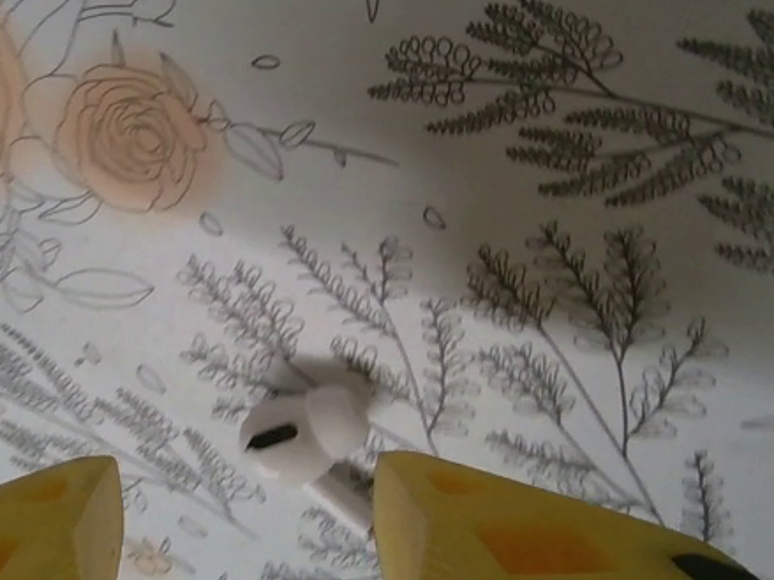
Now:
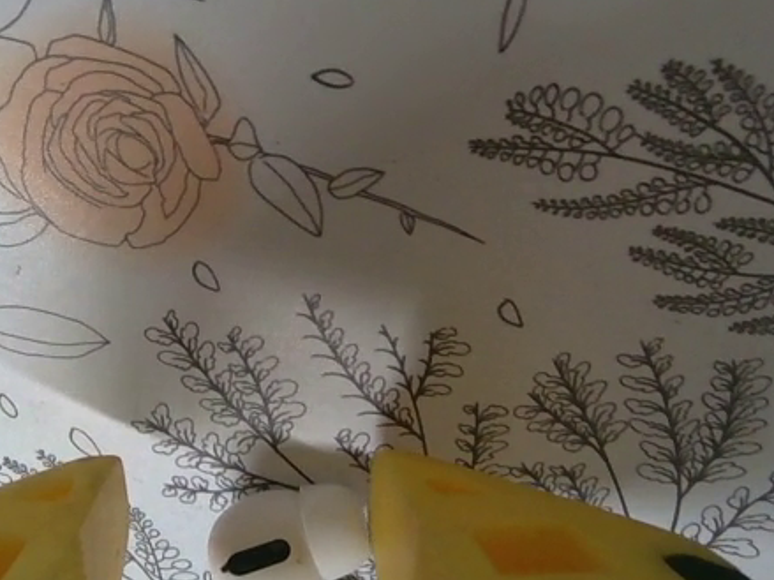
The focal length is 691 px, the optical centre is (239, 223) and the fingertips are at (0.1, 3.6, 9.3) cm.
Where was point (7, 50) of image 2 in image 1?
[60, 83]
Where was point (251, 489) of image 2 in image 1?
[274, 399]
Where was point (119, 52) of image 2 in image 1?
[127, 71]
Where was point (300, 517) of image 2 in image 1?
[305, 406]
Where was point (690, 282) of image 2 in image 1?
[561, 170]
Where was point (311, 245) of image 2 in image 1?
[278, 188]
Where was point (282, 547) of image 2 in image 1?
[292, 429]
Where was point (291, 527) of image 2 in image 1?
[298, 414]
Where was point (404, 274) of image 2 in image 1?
[348, 199]
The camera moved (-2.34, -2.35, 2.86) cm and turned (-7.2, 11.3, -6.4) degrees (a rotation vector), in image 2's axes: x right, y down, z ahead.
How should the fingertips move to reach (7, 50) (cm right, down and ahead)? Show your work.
In image 1: (60, 83)
Lens distortion: small
Corrected for the turn = (60, 83) rotated by (7.2, -11.3, 6.4) degrees = (-81, -54)
Shift in y = -54 - 50 = -104 px
Pixels from centre = -54 - 223 = -277 px
Depth = (focal length × move down - pixels from centre × move ahead) / shift = (691 × (-2.35) - (-277) × 2.86) / (-104) = (-1623.85 - (-792.22)) / (-104) = -831.63 / (-104) = 8.0 cm
Right of the camera = (x - centre x) × depth / focal length = (7 - 239) × 8.0 / 691 = -2.7 cm
Down from the camera = (y - centre y) × depth / focal length = (50 - 223) × 8.0 / 691 = -2.0 cm
From the fingertips = (right, down, depth) - fingertips = (-2.7, -2.0, 8.0) - (0.1, 3.6, 9.3) = (-2.8, -5.6, -1.3) cm
Between the fingers? no
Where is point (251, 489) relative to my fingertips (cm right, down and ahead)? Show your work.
In image 1: (274, 399)
Lens distortion: small
Corrected for the turn = (274, 399) rotated by (7.2, -11.3, 6.4) degrees = (123, 306)
Shift in y = 306 - 489 = -183 px
Pixels from centre = 306 - 223 = 83 px
Depth = (focal length × move down - pixels from centre × move ahead) / shift = (691 × (-2.35) - 83 × 2.86) / (-183) = (-1623.85 - 237.38) / (-183) = -1861.23 / (-183) = 10.2 cm
Right of the camera = (x - centre x) × depth / focal length = (251 - 239) × 10.2 / 691 = 0.2 cm
Down from the camera = (y - centre y) × depth / focal length = (489 - 223) × 10.2 / 691 = 3.9 cm
From the fingertips = (right, down, depth) - fingertips = (0.2, 3.9, 10.2) - (0.1, 3.6, 9.3) = (0.1, 0.3, 0.9) cm
Between the fingers? maybe
